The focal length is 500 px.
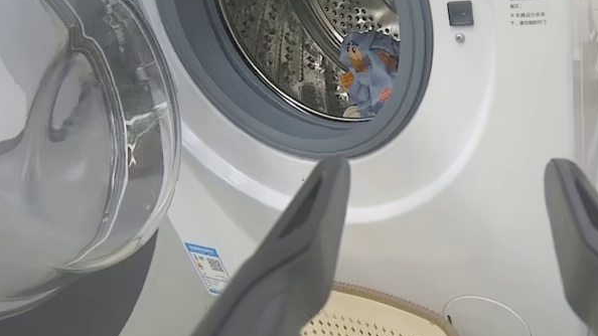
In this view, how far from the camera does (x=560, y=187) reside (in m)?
0.087

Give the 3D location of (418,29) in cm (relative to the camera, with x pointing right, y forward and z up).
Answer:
(10.6, 43.7, 12.7)

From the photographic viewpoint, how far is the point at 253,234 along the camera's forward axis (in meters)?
0.724

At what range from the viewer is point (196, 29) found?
629 millimetres

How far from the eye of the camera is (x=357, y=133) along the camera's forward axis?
1.801 feet

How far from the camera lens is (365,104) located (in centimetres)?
70.0

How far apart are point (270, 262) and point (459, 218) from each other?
1.501ft

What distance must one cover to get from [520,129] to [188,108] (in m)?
0.423

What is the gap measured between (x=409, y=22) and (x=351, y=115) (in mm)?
295

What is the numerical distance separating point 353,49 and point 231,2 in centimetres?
16.5

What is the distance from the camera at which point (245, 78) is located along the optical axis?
26.35 inches

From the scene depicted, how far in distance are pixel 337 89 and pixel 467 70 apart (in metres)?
0.355

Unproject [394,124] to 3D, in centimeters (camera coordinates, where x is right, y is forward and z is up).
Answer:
(9.7, 51.2, 4.6)

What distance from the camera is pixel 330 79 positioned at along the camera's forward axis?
0.812 meters

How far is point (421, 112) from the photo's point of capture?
488 millimetres

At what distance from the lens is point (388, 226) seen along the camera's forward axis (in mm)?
573

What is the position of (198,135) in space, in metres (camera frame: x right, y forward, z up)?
(-0.125, 0.697, 0.044)
